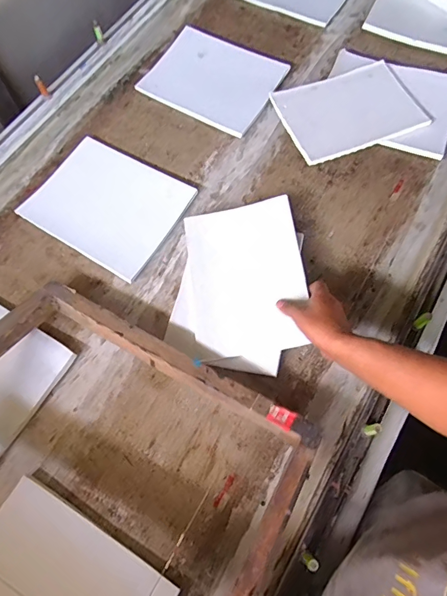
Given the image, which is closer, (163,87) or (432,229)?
(432,229)

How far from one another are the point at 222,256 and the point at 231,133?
0.937ft

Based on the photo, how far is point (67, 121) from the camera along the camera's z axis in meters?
0.842

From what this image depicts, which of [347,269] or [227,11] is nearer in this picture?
[347,269]

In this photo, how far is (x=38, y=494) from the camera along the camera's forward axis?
1.865ft

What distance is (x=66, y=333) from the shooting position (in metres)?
0.688

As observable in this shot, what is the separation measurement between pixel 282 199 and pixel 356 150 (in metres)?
0.204

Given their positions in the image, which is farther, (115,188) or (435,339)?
(115,188)

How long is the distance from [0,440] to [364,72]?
3.110 feet

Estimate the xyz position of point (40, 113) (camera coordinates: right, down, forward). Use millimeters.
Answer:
(-370, -373, 821)

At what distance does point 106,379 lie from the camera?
0.658 m

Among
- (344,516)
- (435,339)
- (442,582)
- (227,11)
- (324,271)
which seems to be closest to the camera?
(442,582)

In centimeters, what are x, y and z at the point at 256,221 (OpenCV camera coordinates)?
(5.8, -13.3, 71.0)

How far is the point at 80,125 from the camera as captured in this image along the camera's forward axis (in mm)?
843

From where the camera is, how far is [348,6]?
0.932 metres

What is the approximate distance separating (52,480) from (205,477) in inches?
8.89

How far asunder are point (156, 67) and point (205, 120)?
0.179 meters

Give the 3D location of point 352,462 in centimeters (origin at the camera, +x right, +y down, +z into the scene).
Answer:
(18.4, 23.5, 58.1)

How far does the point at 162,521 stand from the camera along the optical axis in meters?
0.583

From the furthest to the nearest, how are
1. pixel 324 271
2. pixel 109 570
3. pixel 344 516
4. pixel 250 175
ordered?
pixel 250 175, pixel 324 271, pixel 344 516, pixel 109 570

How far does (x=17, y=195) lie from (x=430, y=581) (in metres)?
0.839

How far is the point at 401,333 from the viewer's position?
2.229ft

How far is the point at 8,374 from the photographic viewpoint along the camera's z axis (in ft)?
2.093
